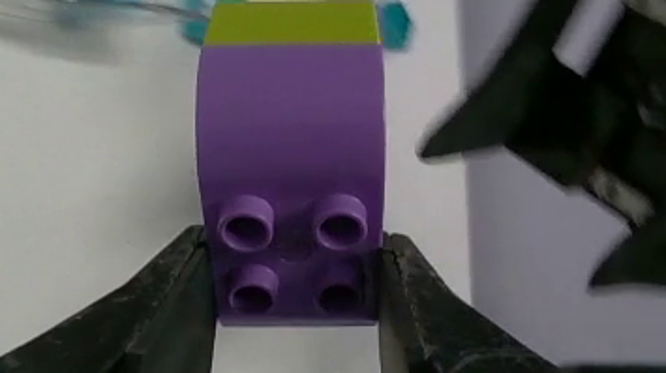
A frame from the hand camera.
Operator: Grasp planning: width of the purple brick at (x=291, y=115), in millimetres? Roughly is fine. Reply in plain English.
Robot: A gripper closing on the purple brick at (x=291, y=115) needs an opening of about 32 mm.
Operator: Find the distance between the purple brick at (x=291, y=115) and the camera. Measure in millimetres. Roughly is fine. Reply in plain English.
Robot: The z-distance from the camera to the purple brick at (x=291, y=115) is 125 mm.
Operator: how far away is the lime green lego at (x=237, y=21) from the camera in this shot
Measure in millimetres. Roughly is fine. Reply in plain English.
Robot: The depth of the lime green lego at (x=237, y=21) is 139 mm.
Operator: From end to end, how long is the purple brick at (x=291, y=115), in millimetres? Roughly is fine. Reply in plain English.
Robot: Based on the photo, the length of the purple brick at (x=291, y=115) is estimated at 54 mm.
